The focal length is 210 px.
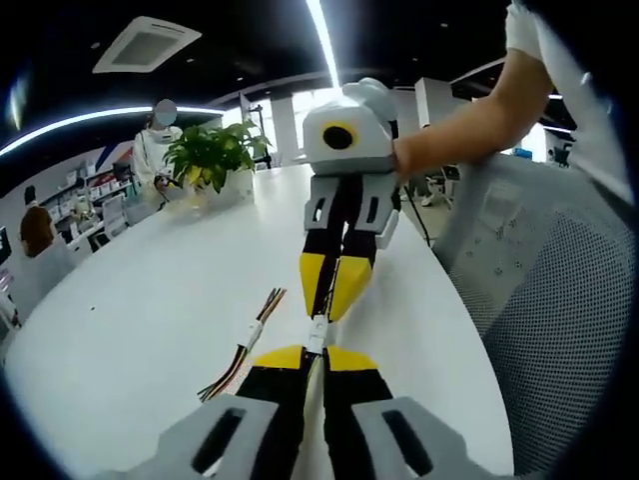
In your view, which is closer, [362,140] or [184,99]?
[362,140]

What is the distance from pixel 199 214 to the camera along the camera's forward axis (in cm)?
67.3

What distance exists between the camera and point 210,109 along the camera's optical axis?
4221 millimetres

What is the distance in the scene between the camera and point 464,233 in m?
0.240

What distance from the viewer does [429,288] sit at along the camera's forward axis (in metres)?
0.220

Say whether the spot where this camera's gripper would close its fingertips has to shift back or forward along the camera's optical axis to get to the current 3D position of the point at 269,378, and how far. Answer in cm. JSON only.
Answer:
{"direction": "back", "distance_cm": 5.5}

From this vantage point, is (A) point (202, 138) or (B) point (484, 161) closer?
(B) point (484, 161)

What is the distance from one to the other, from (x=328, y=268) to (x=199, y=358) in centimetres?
15.5

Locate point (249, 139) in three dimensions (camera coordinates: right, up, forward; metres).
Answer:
(-0.235, 0.377, 0.631)

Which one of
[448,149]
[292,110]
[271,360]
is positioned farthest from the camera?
[292,110]

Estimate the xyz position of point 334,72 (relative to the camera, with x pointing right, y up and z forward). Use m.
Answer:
(0.374, 3.703, 3.273)

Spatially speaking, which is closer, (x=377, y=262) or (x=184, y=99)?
(x=377, y=262)

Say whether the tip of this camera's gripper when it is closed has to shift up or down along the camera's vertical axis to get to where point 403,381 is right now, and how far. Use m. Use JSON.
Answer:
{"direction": "down", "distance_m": 0.051}

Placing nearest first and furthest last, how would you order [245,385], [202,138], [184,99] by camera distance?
[245,385] → [202,138] → [184,99]

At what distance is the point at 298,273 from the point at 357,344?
0.137 m

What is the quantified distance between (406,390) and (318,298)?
0.101m

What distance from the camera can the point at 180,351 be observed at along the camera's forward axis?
0.553 ft

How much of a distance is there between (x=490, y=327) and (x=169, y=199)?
1.565m

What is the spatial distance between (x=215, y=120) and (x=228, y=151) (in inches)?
236.90

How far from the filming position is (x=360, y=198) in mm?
187

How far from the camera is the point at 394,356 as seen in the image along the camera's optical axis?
0.500ft

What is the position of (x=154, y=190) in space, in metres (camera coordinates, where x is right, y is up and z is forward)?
(-1.081, 0.387, 1.052)

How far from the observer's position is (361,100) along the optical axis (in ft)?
0.459

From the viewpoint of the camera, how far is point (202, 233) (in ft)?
1.588

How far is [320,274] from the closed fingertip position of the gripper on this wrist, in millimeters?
44

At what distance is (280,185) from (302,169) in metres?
0.523

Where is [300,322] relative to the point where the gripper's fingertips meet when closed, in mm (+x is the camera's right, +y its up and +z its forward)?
(-15, -23, 78)
